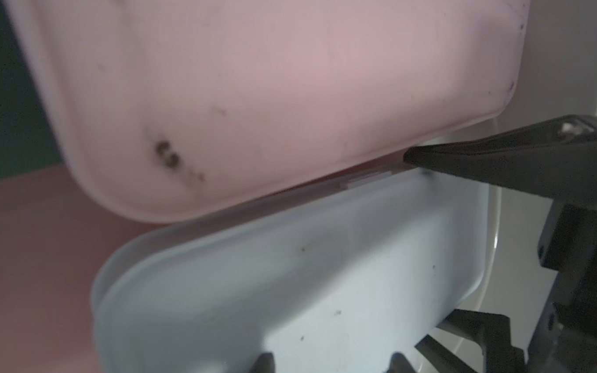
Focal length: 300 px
Operator: What is the depth value of the spot at x=465, y=365?
Robot: In camera coordinates, the spot at x=465, y=365 has a depth of 0.150 metres.
Operator: What is the depth value of the spot at x=589, y=204?
Robot: In camera coordinates, the spot at x=589, y=204 has a depth of 0.087 metres.
Operator: What is the depth value of the spot at x=583, y=12?
Robot: In camera coordinates, the spot at x=583, y=12 has a depth of 0.136 metres.
Operator: What is the depth value of the spot at x=405, y=208?
Robot: In camera coordinates, the spot at x=405, y=208 has a depth of 0.126 metres.
Operator: What is the depth value of the spot at x=413, y=226?
Robot: In camera coordinates, the spot at x=413, y=226 has a depth of 0.131 metres.
Operator: What is the depth value of the spot at x=248, y=88?
Robot: In camera coordinates, the spot at x=248, y=88 has a depth of 0.067 metres.
